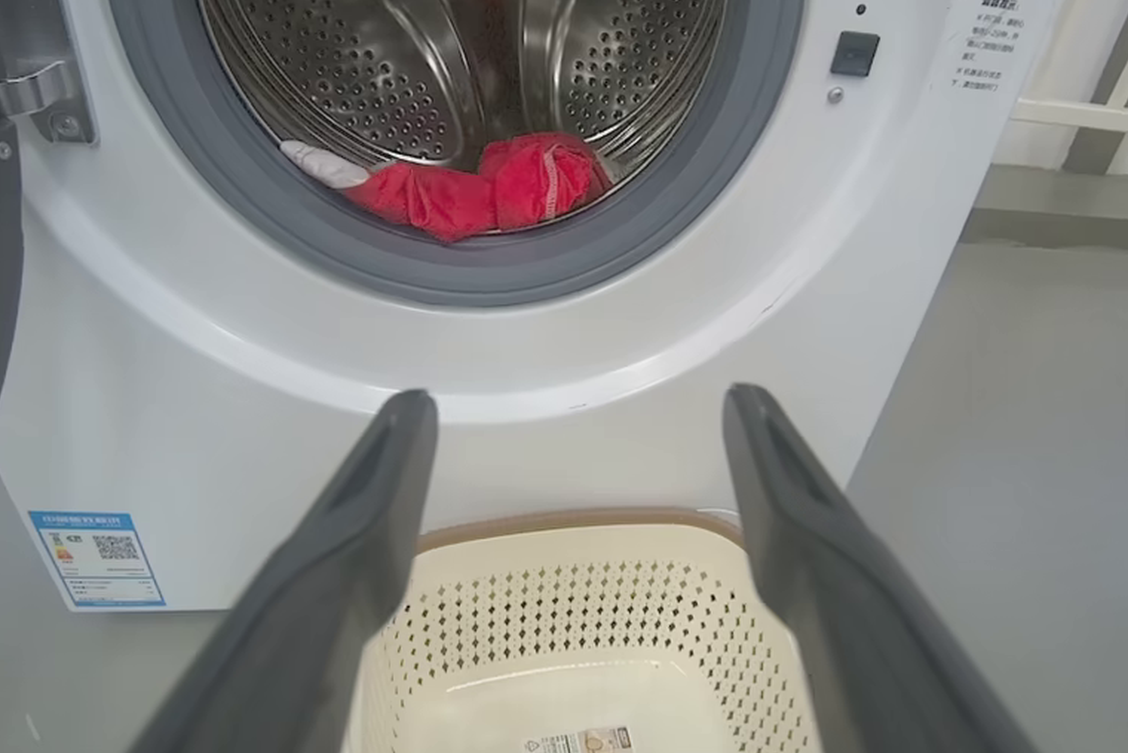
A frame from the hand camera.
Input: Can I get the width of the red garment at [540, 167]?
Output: ~7.1 cm
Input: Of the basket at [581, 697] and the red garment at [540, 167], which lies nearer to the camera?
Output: The red garment
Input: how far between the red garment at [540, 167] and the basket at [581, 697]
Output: ~40.2 cm
